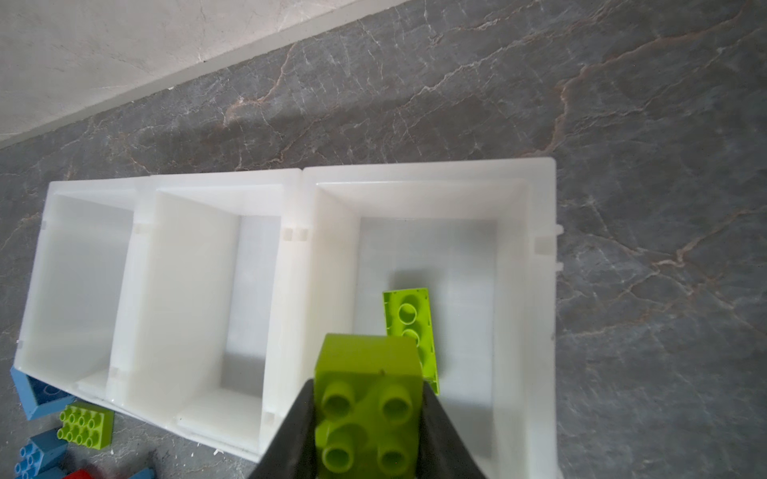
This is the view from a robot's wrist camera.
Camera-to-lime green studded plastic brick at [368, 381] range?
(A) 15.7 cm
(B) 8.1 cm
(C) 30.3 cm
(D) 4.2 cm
(B)

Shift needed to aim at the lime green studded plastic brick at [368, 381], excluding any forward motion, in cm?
0.1 cm right, 1.5 cm up

